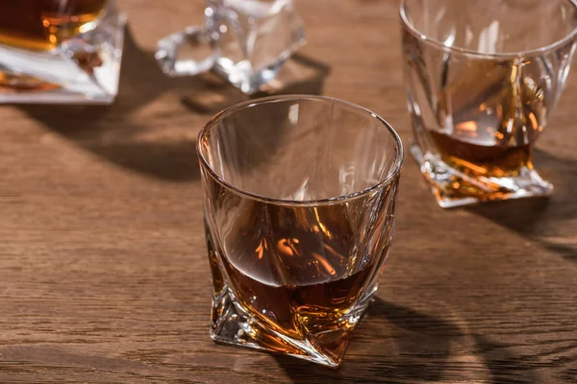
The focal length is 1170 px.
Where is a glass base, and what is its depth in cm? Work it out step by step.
Location: (276, 340)
Opposite edges: (213, 321), (347, 344)
Size in the image = sqrt((347 - 213)**2 + (344 - 321)**2) = 136 px
Real size ~ 6.2 cm
Depth = focal length * real size / size in the image = 1170 * 6.2 / 136 = 53.3 cm
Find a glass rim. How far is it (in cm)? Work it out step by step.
Location: (300, 202)
Opposite edges: (196, 144), (402, 159)
Size in the image = sqrt((402 - 196)**2 + (159 - 144)**2) = 207 px
Real size ~ 8.8 cm
Depth = focal length * real size / size in the image = 1170 * 8.8 / 207 = 49.7 cm
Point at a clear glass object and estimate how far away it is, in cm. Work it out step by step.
Location: (296, 221)
Opposite edges: (287, 353), (308, 96)
Size in the image = sqrt((308 - 287)**2 + (353 - 96)**2) = 258 px
Real size ~ 11.6 cm
Depth = focal length * real size / size in the image = 1170 * 11.6 / 258 = 52.6 cm
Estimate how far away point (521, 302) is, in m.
0.558
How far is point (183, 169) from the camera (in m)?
0.663
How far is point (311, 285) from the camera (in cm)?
51.0
